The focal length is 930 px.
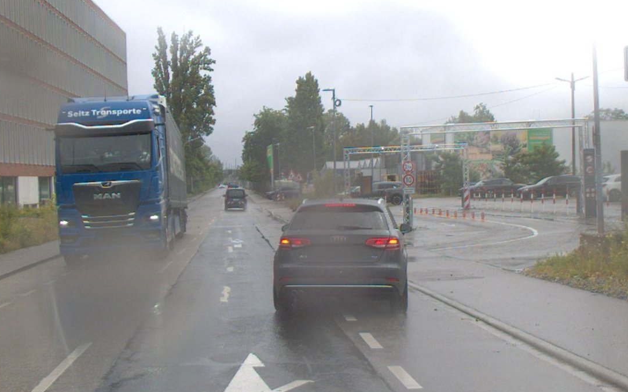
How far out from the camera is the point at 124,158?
22.4 m

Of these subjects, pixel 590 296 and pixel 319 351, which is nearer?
pixel 319 351

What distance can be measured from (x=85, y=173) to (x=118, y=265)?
2.34 meters

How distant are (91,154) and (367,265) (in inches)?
548

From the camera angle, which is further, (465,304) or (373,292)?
(465,304)

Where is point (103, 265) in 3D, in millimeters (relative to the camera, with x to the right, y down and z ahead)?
(-4986, 1555, 22125)

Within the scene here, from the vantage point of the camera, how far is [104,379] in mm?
7825

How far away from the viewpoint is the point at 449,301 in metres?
13.2

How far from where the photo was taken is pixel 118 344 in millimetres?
9610

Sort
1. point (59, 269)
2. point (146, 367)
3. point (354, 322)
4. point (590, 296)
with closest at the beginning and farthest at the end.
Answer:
point (146, 367)
point (354, 322)
point (590, 296)
point (59, 269)

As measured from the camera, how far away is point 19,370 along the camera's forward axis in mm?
8492

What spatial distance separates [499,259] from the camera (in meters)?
19.8

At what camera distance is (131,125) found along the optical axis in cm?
2253

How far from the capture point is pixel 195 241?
101 ft

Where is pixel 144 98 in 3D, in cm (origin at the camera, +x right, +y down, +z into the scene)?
(-439, -241, 2429)

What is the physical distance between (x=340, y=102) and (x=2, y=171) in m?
30.9

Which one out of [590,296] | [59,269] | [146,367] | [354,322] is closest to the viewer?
[146,367]

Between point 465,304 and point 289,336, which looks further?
point 465,304

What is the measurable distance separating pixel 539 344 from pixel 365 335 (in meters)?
1.76

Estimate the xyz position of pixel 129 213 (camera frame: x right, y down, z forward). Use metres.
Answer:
(-4.38, 0.39, 22.21)

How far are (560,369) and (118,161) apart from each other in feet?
52.9

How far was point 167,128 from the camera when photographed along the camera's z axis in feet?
83.0

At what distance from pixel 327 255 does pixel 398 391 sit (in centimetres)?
449
